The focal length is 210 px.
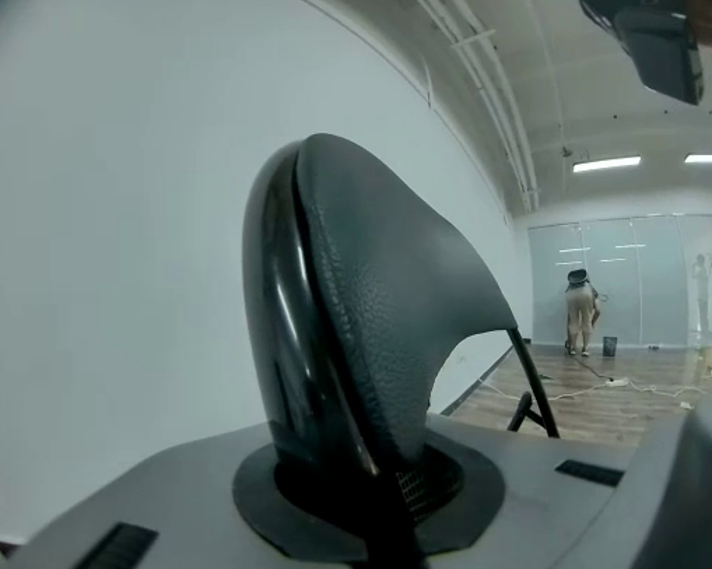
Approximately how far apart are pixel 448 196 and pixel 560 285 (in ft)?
12.999

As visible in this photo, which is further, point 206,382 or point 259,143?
point 259,143

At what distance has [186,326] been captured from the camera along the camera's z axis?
343 mm

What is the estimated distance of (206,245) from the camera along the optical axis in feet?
1.243

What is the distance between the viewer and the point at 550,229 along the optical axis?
3.408m

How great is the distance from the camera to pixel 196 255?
0.365 meters

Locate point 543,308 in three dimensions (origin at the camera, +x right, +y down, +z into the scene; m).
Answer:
(3.747, 0.409, 3.347)

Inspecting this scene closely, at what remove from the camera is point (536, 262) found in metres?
3.565

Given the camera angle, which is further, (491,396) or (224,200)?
(491,396)

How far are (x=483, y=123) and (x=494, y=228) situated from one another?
5.462ft

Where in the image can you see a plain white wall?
[84, 227]

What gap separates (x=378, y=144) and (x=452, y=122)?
135.1 cm

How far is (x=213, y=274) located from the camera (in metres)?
0.387

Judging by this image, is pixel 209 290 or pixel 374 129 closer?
pixel 209 290

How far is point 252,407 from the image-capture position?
40.9 centimetres

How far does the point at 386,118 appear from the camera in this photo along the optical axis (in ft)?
2.766

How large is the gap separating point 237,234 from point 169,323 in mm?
227

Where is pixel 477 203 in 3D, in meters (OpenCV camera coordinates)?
(1.130, -0.781, 1.764)
